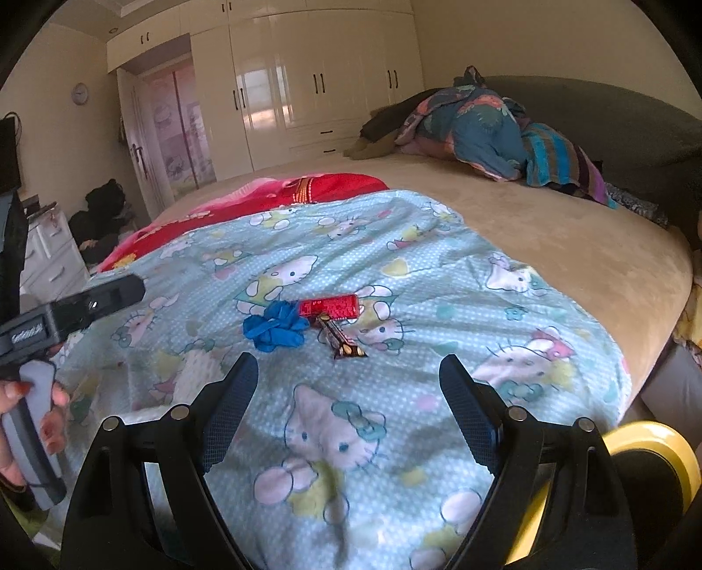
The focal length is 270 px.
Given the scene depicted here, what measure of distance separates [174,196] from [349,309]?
12.193 ft

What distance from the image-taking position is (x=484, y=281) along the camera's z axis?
312 millimetres

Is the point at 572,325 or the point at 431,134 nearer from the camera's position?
the point at 572,325

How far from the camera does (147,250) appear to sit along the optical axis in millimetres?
552

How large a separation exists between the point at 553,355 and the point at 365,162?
1337 mm

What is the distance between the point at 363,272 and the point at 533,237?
1.267 ft

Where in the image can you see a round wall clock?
(80, 92)

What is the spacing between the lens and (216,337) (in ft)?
1.028

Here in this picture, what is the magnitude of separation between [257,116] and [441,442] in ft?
9.184

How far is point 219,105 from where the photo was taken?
191.7cm

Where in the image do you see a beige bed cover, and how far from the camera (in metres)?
(570, 229), 0.470 metres

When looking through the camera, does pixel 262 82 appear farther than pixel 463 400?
Yes

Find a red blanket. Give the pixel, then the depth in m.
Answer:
(281,196), 0.694 m

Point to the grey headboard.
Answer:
[614, 114]

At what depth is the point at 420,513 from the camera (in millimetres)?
126

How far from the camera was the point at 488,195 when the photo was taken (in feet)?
2.305

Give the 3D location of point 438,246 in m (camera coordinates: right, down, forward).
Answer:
(0.128, -0.060, 0.369)

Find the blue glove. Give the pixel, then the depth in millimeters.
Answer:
(274,326), 260 millimeters

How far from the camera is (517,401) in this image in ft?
0.599

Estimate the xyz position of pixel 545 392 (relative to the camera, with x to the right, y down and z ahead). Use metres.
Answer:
(0.172, 0.092, 0.176)

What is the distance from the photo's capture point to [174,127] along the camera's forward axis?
2.418 metres

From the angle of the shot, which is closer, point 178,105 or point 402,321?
point 402,321
